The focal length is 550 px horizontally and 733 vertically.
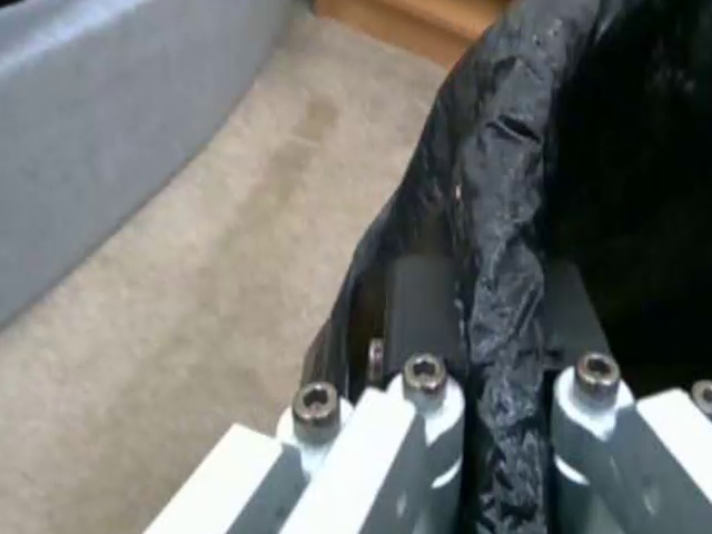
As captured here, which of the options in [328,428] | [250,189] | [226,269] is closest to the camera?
[328,428]

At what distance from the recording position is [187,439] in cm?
47.8

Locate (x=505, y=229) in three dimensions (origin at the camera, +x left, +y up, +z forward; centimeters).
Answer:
(-2.9, 0.5, 10.1)

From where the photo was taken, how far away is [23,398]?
0.477 m

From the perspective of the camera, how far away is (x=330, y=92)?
0.817 m

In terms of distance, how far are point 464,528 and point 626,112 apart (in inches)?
5.10

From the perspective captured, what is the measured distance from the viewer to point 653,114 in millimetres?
173

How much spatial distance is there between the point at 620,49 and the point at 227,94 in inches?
24.75

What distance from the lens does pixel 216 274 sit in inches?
23.02

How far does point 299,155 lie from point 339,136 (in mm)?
68

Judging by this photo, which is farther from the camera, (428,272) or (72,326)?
(72,326)

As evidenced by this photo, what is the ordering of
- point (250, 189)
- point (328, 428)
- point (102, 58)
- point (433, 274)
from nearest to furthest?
point (328, 428) < point (433, 274) < point (102, 58) < point (250, 189)

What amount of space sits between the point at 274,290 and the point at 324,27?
47.3 centimetres

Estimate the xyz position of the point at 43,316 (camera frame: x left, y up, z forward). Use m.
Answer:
(0.275, -0.032, 0.524)

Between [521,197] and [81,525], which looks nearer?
[521,197]

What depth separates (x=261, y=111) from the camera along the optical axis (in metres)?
0.762

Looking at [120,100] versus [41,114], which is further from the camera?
[120,100]

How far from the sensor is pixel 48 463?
0.450 metres

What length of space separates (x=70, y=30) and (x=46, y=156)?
80mm

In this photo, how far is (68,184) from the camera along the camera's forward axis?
1.688 feet

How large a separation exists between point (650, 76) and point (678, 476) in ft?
0.430

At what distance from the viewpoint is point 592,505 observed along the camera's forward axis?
0.084 m

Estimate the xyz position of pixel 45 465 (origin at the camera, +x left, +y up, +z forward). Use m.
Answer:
(0.233, -0.112, 0.449)
